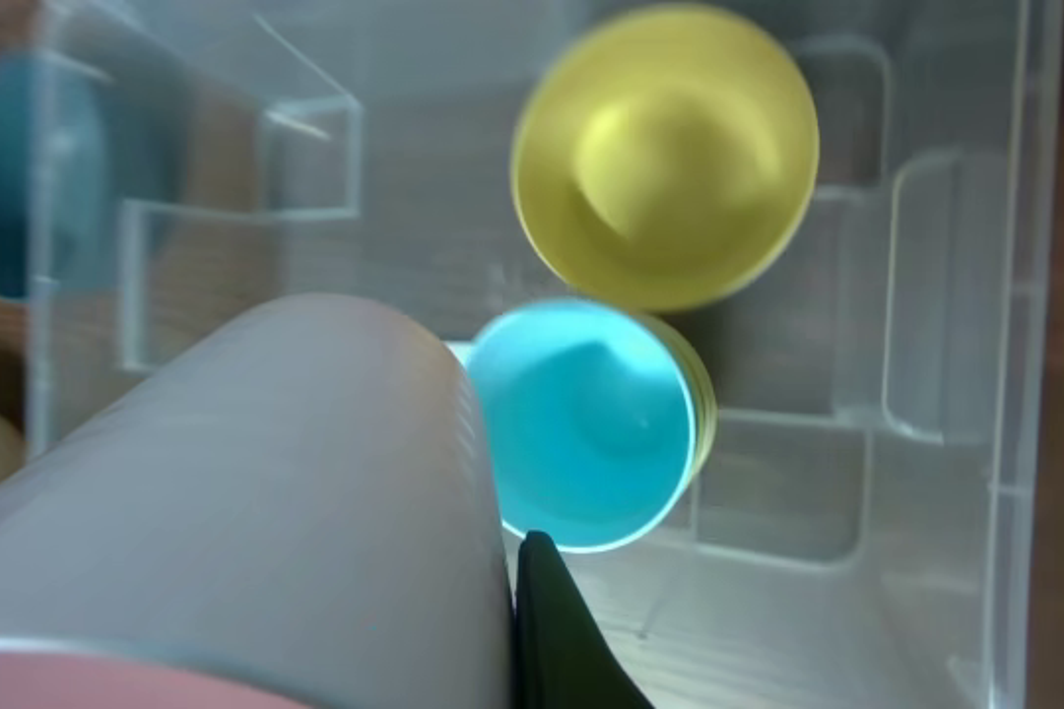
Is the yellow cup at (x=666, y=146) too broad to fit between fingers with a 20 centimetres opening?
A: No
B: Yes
A
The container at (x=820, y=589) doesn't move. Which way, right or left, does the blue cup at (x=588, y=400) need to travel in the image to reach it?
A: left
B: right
B
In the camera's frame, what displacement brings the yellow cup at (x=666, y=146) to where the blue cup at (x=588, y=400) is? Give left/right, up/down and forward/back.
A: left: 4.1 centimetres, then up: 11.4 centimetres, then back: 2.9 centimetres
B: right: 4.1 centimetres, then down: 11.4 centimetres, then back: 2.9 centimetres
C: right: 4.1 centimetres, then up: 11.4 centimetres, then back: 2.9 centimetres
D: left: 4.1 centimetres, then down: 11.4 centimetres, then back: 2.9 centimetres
D
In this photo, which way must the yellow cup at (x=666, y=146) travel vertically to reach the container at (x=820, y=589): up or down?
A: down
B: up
A
